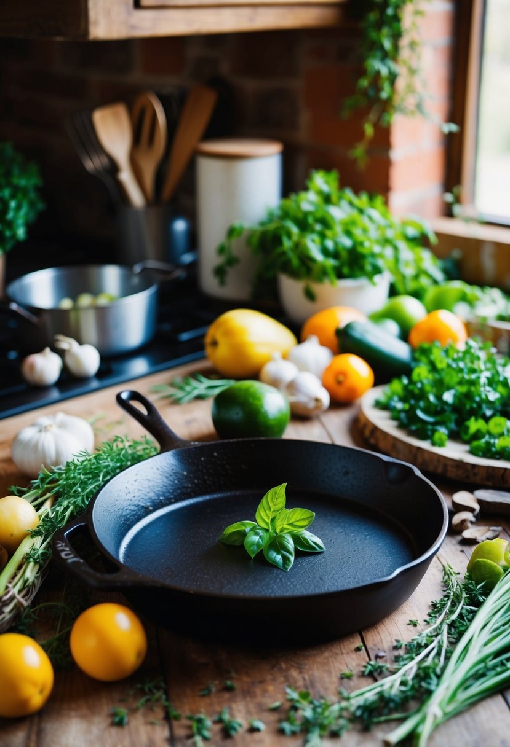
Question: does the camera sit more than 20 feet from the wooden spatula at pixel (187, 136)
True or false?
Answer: false

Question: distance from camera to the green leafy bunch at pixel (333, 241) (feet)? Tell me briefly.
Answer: Approximately 6.1 feet.

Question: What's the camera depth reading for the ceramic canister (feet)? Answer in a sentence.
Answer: The depth is 6.6 feet.

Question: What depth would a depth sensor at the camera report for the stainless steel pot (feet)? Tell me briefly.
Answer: 5.8 feet.

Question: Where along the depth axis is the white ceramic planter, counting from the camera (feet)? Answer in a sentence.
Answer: It's roughly 6.2 feet from the lens.

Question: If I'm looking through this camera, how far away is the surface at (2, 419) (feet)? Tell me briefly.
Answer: Roughly 5.5 feet.

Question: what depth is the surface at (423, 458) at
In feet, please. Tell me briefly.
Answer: Approximately 5.1 feet.

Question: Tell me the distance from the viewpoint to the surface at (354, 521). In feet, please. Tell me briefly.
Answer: Estimated at 4.7 feet.

